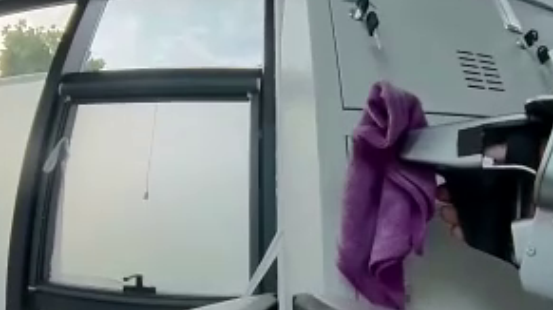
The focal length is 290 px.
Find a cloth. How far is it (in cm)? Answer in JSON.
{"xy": [386, 196], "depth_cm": 21.0}
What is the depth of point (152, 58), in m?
1.19
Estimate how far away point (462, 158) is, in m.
0.17
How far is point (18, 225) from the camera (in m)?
0.81
